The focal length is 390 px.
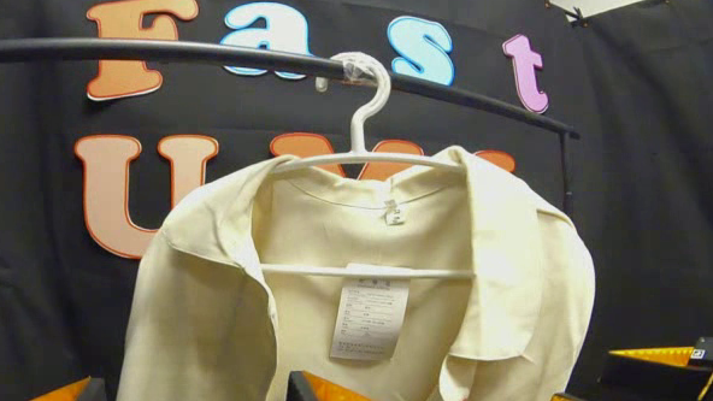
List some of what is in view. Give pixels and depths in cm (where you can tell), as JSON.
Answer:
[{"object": "dark rail", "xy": [101, 52], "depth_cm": 19.0}, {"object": "white hanger", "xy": [360, 129]}, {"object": "cream shirt", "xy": [270, 334], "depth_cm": 26.0}]

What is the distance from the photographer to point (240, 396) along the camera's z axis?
0.29 metres

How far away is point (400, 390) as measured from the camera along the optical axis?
0.938 feet

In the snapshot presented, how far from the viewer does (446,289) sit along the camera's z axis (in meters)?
0.29

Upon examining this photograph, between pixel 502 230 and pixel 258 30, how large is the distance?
83.6 cm

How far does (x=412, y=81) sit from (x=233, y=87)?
0.60 m

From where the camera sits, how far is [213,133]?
0.79 meters

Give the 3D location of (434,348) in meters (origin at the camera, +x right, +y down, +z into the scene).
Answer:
(0.072, 0.128, 0.286)

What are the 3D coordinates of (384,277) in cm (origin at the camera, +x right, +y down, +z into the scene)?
(2.5, 6.6, 29.8)

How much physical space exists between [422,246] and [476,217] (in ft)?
0.19

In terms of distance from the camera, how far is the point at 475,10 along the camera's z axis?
1031 mm

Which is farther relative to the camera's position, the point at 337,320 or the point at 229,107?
the point at 229,107

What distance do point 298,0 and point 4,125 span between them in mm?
833

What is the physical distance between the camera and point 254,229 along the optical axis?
30.3cm

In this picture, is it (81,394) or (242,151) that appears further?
(242,151)

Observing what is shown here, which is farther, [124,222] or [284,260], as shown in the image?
[124,222]

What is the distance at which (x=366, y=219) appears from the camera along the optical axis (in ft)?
1.04

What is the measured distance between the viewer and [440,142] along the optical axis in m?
0.93
